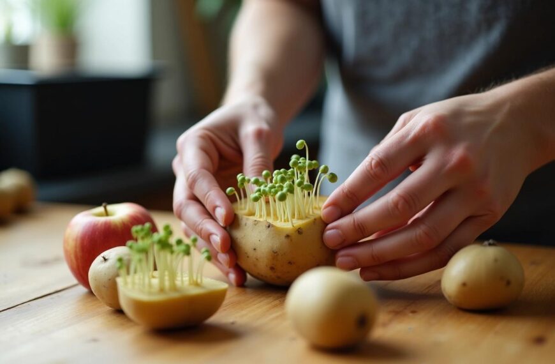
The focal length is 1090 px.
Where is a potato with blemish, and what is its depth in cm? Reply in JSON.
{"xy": [279, 247], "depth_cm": 85.3}
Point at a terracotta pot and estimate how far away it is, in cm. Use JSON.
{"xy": [53, 53], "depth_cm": 192.8}
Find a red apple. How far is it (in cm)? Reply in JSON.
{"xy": [99, 234], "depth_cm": 91.3}
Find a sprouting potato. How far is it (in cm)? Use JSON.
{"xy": [281, 221], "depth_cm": 87.0}
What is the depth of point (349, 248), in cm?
86.0
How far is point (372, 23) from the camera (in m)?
1.154
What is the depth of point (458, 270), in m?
0.818
